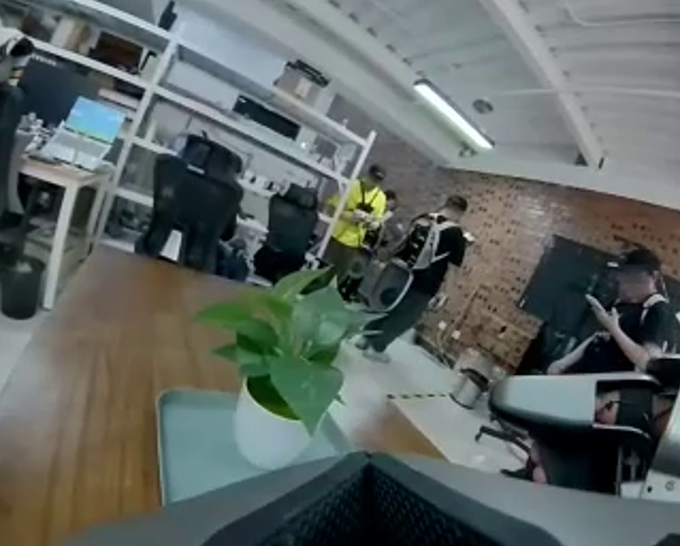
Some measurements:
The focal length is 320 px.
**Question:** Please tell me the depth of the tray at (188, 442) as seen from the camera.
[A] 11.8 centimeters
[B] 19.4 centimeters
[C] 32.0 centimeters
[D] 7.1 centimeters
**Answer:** [C]

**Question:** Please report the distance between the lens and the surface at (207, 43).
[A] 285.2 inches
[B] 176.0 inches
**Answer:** [B]

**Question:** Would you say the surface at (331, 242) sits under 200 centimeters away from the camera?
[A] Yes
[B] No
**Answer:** [B]

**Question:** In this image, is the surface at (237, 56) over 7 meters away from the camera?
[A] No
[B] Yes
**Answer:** [A]

